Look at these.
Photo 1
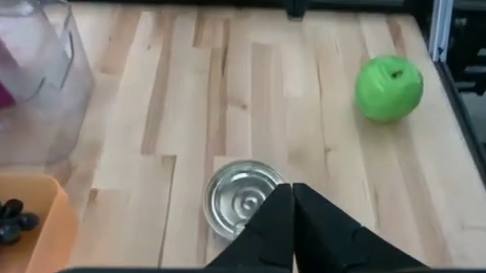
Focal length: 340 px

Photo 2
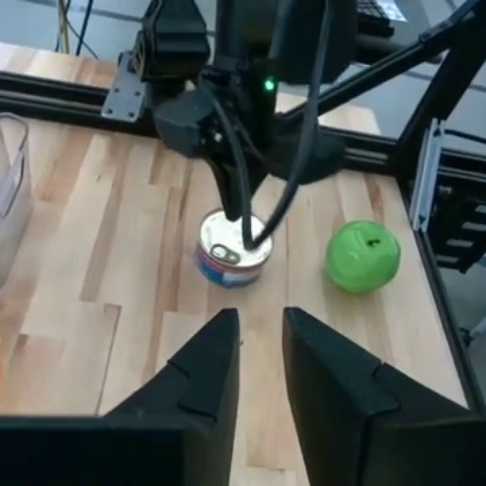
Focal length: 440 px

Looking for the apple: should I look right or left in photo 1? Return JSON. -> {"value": "right"}
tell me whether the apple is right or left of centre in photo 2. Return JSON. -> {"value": "right"}
